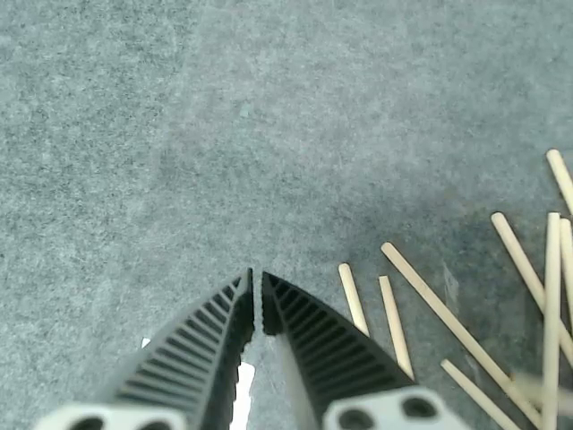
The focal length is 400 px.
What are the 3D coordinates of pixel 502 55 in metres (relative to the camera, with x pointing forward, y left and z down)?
(0.216, -0.116, -0.085)

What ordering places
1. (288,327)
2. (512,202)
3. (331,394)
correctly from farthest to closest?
1. (512,202)
2. (288,327)
3. (331,394)

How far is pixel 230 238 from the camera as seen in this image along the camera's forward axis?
0.214 m

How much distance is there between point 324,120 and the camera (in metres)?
0.218

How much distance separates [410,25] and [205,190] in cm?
14.3

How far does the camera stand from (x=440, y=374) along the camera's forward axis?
0.198 metres

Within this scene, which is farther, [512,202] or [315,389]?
[512,202]

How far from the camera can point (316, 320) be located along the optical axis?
0.336 feet

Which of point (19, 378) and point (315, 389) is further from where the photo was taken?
point (19, 378)

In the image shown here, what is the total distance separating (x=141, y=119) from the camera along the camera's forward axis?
226 mm

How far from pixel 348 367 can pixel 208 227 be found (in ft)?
0.471

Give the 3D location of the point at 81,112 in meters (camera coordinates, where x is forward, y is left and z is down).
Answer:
(0.229, 0.114, -0.058)

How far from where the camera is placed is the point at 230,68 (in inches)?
8.90

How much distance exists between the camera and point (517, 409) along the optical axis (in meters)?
0.193

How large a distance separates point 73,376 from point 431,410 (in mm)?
200

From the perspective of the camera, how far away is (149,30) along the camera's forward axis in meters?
0.233

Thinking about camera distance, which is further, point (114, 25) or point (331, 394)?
point (114, 25)

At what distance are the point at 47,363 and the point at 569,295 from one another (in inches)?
10.47

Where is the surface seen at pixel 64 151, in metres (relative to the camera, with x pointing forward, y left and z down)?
(0.227, 0.123, -0.035)

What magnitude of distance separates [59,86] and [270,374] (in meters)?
0.198

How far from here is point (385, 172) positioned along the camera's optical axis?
21.2 cm

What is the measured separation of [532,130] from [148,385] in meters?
0.216

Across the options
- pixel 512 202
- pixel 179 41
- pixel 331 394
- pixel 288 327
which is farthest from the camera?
pixel 179 41
